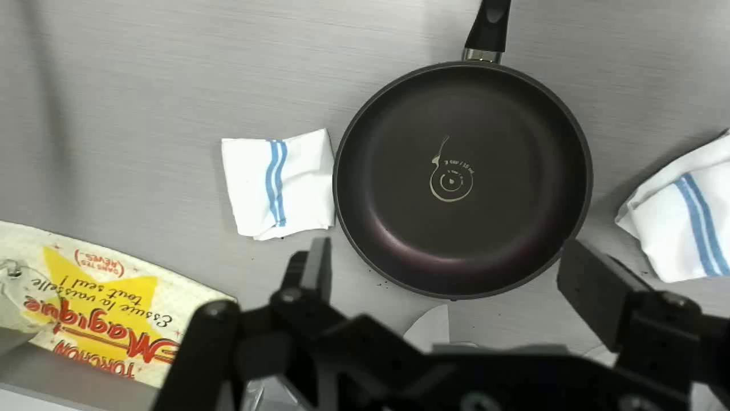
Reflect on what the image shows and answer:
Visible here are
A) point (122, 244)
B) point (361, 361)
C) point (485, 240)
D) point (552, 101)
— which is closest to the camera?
point (361, 361)

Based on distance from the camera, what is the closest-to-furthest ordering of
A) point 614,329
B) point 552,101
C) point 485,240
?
point 614,329 → point 552,101 → point 485,240

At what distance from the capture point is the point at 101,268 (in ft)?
2.495

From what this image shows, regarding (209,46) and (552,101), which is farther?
(209,46)

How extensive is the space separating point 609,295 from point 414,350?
78 mm

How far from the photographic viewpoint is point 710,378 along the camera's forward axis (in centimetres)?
11.6

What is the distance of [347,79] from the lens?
564mm

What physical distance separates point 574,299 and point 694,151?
487 mm

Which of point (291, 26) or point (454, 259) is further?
point (454, 259)

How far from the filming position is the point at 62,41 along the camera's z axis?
62.1 centimetres

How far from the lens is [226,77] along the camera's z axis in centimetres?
59.4

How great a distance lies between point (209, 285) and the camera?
0.742 metres

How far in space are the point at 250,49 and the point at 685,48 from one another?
53.3cm

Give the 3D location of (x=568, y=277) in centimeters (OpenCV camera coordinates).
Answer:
(7.5, 2.6, 15.5)

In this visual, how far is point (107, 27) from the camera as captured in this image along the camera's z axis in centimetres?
60.0

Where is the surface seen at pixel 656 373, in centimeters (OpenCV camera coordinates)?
(5.8, 3.3, 8.4)

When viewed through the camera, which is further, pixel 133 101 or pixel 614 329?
pixel 133 101

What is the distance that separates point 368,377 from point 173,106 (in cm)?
64.2

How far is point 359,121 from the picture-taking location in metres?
0.535

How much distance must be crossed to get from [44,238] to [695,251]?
3.362 feet

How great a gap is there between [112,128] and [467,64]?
0.550 m

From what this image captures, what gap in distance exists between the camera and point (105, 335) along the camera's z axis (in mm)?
809

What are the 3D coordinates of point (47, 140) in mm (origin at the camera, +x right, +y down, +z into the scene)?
(-525, -110, 691)
